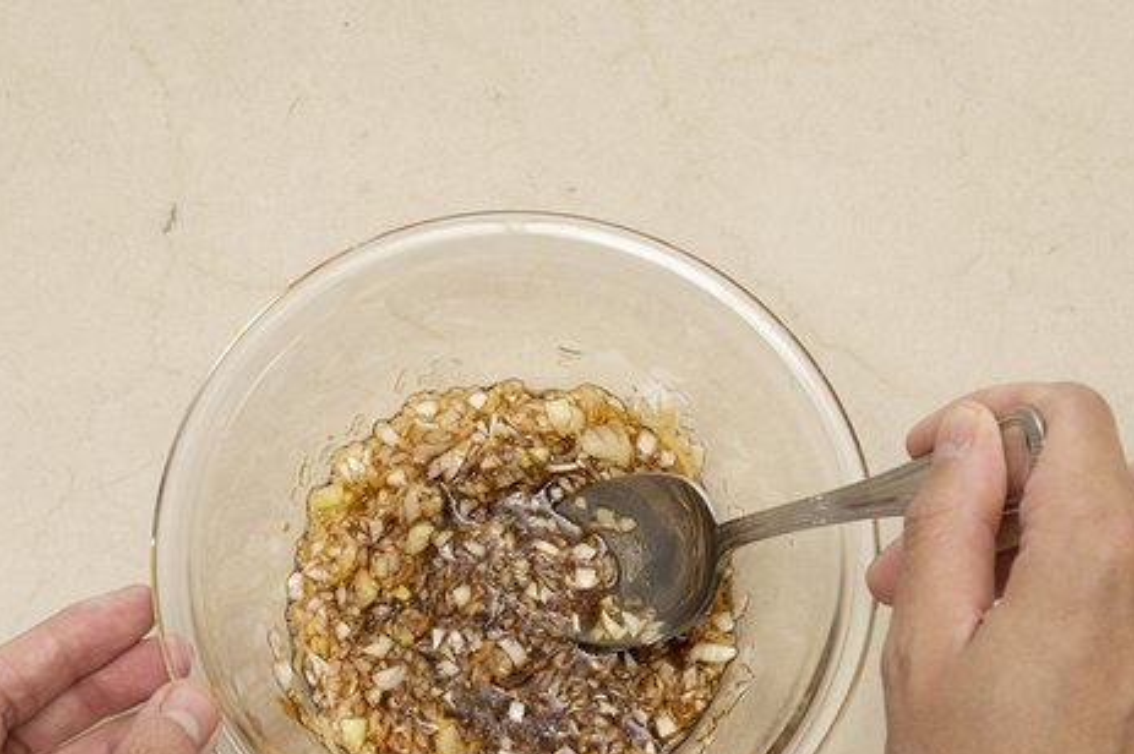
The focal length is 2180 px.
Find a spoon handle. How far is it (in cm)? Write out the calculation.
Position in the image: (887, 490)
Edge pixels: (718, 542), (1042, 441)
Size in pixels = √((1042 - 718)² + (542 - 441)²) = 339 px
True size ≈ 7.9 cm
Distance from the camera = focal length × true size / size in pixels = 2180 × 7.9 / 339 = 50.8 cm
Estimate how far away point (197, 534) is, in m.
0.557
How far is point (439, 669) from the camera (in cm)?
57.3
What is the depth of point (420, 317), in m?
0.575
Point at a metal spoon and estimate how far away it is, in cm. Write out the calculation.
Position in the image: (701, 544)
Edge pixels: (579, 637), (1039, 441)
Size in pixels = √((1039 - 579)² + (637 - 441)²) = 500 px
True size ≈ 12.9 cm
Distance from the camera = focal length × true size / size in pixels = 2180 × 12.9 / 500 = 56.2 cm
